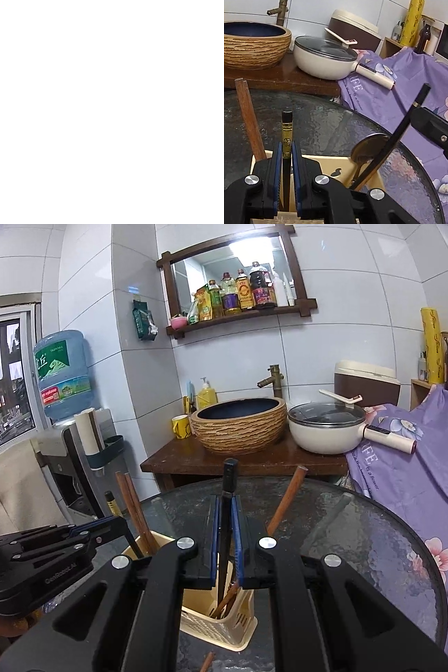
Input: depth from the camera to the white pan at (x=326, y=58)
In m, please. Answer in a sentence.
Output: The camera is 0.647 m from the white pan at (x=326, y=58).
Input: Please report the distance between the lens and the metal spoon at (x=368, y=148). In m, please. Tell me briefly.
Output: Depth: 0.191 m.
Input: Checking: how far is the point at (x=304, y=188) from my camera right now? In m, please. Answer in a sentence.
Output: It's roughly 0.076 m from the lens.
